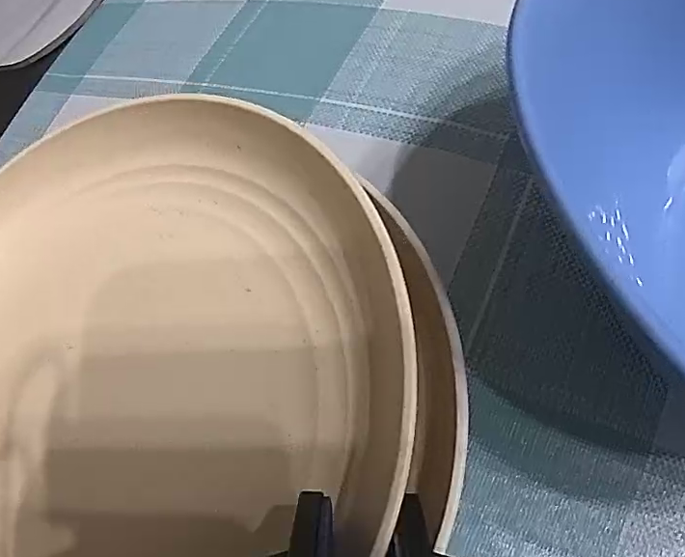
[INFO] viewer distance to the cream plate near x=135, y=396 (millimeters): 160
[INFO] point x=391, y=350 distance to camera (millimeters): 134
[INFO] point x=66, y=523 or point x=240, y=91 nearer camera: point x=66, y=523
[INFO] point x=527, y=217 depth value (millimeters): 187
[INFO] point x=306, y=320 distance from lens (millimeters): 153
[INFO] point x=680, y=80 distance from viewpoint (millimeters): 152
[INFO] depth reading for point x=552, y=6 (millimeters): 118
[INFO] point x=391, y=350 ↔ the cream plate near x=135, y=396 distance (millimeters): 77
